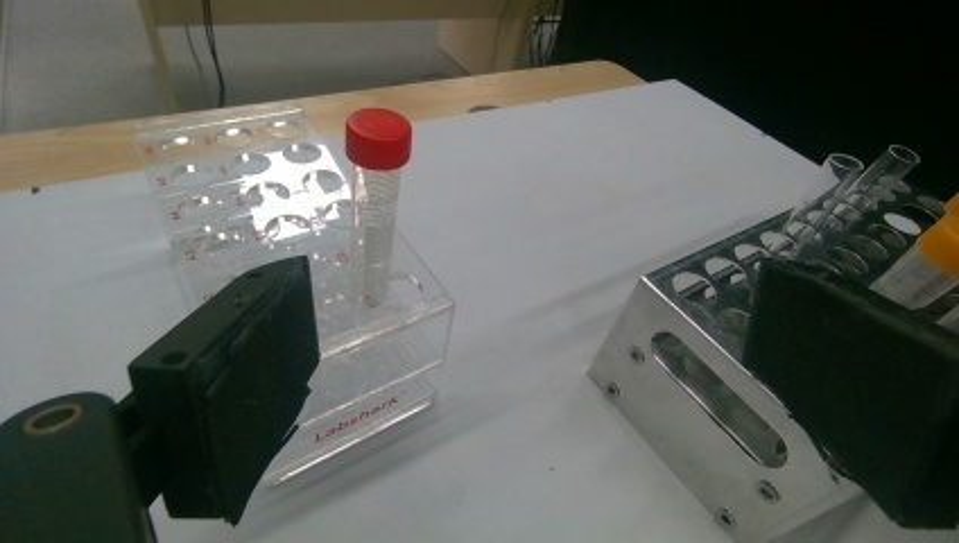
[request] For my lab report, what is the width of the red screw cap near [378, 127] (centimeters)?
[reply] 1.9
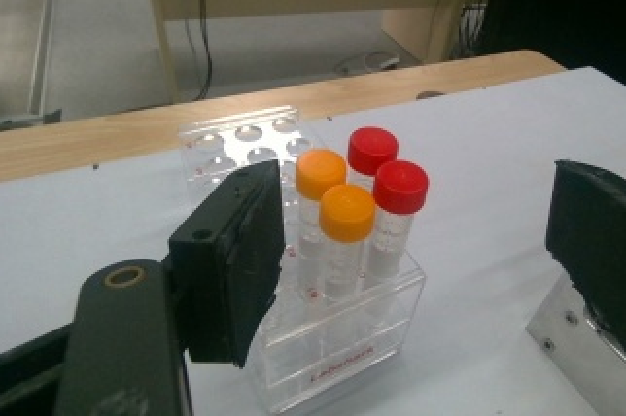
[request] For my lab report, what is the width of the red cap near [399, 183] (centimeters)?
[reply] 2.0
